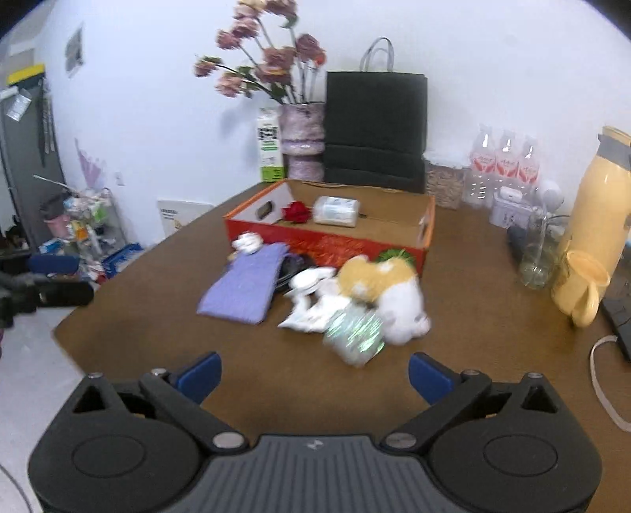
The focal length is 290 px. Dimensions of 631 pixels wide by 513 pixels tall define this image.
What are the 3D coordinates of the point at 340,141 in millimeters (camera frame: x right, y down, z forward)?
(61, -368, 685)

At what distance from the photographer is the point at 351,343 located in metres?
0.304

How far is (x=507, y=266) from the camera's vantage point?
0.458 metres

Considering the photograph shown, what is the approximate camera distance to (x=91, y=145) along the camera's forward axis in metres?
1.358

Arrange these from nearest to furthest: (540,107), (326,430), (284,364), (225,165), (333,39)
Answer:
(326,430) < (284,364) < (540,107) < (333,39) < (225,165)

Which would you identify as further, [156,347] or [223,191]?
[223,191]

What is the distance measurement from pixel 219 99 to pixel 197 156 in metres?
0.275

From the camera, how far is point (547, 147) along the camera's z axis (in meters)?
0.514

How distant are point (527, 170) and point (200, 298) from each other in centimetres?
77.6

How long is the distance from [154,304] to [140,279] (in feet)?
0.331

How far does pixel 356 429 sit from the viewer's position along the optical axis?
25.4 cm

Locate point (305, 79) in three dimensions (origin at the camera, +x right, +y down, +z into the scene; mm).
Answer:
(-29, -512, 600)

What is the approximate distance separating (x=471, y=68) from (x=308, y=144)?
19.25 inches

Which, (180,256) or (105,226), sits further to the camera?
(105,226)

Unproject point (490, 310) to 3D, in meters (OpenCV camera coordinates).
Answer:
(0.251, 0.036, 0.371)

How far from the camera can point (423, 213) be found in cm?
55.8

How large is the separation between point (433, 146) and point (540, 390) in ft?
2.514

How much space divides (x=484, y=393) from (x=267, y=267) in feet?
1.216

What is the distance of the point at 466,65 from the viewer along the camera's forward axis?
1.651 ft

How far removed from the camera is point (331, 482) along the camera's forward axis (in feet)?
0.144

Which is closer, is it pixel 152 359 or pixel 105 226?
pixel 152 359

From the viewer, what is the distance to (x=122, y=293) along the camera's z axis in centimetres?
44.0

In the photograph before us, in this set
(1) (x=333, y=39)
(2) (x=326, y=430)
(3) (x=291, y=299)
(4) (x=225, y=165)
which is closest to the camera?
(2) (x=326, y=430)
